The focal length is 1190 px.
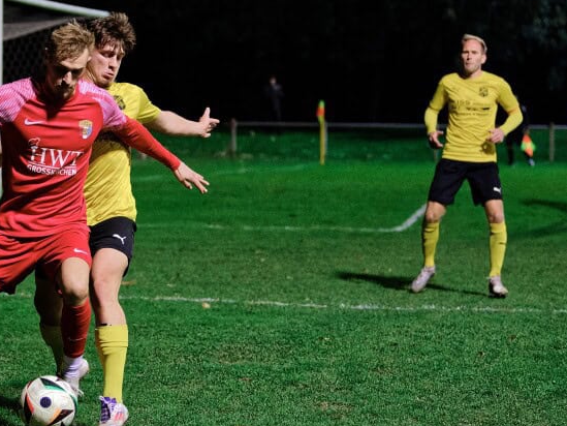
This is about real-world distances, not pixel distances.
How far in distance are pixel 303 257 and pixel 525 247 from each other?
8.67 feet

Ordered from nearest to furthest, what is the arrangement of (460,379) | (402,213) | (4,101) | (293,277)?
(4,101)
(460,379)
(293,277)
(402,213)

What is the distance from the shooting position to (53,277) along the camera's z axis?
18.5 feet

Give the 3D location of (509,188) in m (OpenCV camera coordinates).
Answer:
(4.00, -0.43, 21.33)

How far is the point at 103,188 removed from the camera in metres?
6.20

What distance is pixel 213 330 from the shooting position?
26.4ft

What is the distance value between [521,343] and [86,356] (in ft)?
9.04

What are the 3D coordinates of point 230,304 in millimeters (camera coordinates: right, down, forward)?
(-402, 697, 9098)

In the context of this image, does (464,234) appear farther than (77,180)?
Yes

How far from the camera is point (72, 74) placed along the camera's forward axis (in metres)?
5.40

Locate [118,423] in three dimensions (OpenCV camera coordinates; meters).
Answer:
(-0.76, 0.96, 5.44)

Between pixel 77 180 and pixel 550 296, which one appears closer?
pixel 77 180

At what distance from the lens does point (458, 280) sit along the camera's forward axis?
1055cm

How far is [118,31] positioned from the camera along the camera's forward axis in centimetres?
591

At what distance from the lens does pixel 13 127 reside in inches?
216

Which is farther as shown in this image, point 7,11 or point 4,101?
point 7,11

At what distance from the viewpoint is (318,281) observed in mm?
10398

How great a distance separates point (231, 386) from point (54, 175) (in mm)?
1624

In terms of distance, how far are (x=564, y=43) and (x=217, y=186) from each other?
68.2 ft

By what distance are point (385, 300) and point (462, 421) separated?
361 centimetres

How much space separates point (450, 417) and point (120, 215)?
6.38 ft

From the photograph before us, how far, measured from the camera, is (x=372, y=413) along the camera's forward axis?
5.94 metres

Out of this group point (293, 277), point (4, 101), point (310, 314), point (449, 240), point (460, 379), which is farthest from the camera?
point (449, 240)
